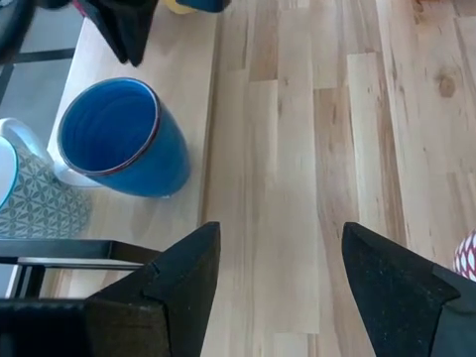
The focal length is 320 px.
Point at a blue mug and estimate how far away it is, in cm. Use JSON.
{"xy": [121, 139], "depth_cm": 29.5}
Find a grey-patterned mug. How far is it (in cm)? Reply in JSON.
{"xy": [4, 198], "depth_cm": 23.9}
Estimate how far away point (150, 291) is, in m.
0.061
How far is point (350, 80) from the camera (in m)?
0.396
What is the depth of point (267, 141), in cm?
38.6
